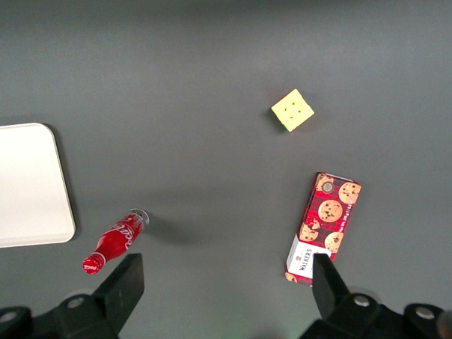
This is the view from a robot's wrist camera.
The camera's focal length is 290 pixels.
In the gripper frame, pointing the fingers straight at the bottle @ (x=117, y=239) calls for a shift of 21.8 centimetres left and 13.6 centimetres down.
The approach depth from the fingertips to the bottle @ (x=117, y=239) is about 34.4 centimetres.
